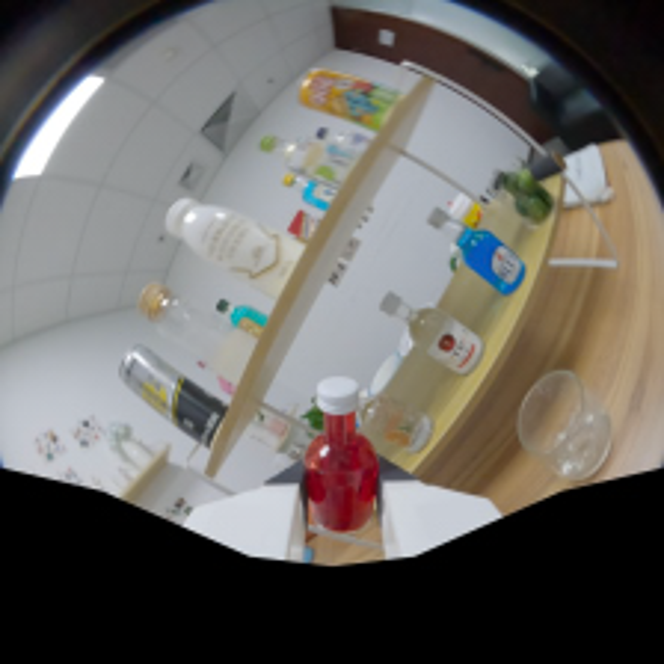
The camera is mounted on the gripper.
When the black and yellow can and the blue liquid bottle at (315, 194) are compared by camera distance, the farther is the blue liquid bottle.
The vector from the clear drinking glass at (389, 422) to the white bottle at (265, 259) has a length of 16.5 cm.
